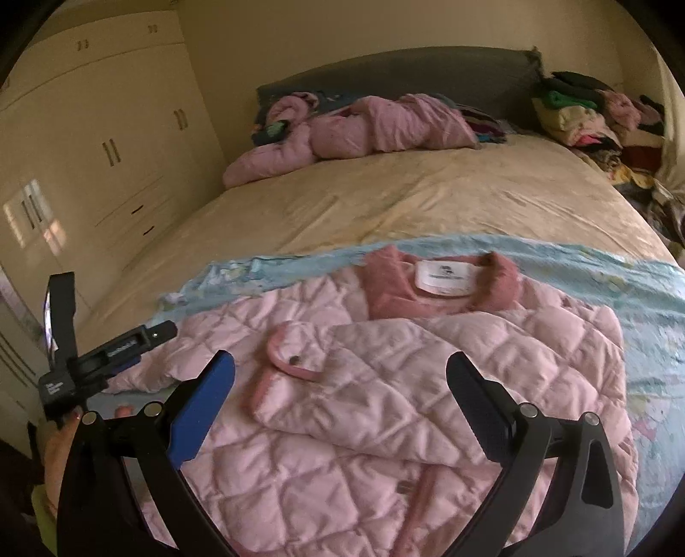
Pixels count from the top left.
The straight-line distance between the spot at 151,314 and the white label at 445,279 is 0.704 m.
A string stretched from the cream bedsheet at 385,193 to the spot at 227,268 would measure 0.496 m.
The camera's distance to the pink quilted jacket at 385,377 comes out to 0.253 m.
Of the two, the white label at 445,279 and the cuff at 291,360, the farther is the white label.
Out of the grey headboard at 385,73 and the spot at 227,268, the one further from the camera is the grey headboard at 385,73.
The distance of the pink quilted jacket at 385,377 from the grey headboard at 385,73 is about 1.851 m.
